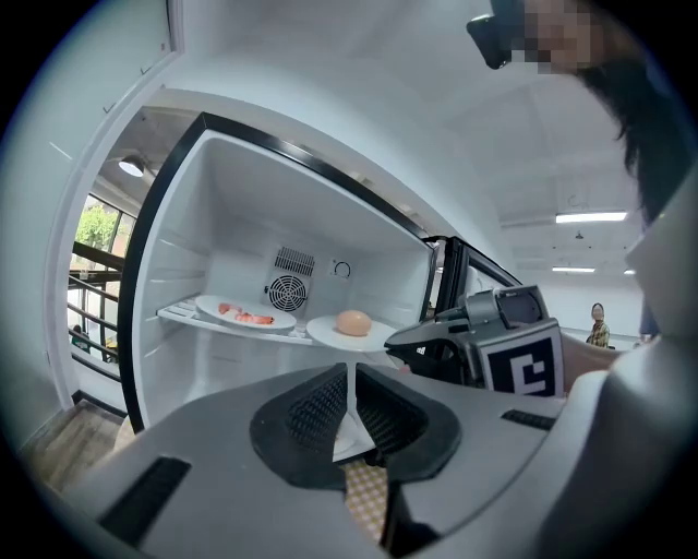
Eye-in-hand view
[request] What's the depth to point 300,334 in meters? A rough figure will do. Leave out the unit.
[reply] 0.23
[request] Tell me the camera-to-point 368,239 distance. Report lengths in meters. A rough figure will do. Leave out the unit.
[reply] 0.31
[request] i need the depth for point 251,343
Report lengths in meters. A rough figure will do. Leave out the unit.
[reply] 0.32
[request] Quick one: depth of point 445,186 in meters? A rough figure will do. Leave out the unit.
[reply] 1.75
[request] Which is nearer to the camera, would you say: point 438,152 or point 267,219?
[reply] point 267,219
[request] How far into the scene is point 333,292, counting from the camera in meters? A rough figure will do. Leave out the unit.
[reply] 0.42
